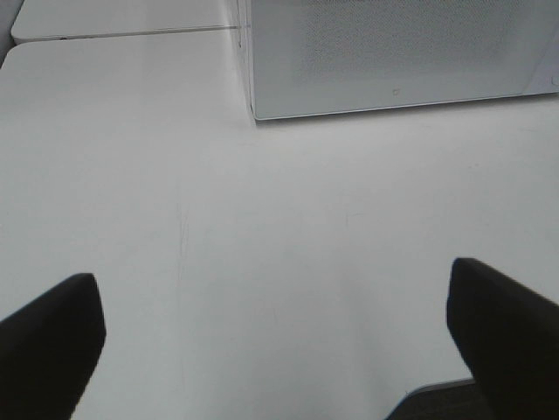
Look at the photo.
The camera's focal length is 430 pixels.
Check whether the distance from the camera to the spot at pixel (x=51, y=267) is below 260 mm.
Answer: no
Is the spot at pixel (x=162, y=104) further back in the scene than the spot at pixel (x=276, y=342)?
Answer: yes
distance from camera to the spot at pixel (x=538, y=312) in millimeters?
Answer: 88
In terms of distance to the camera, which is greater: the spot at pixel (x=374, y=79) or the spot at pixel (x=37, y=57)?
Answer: spot at pixel (x=37, y=57)
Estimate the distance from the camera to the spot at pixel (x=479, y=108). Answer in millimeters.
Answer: 558
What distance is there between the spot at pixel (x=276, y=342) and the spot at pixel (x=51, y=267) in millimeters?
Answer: 224
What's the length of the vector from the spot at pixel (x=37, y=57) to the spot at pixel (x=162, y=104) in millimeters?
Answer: 237
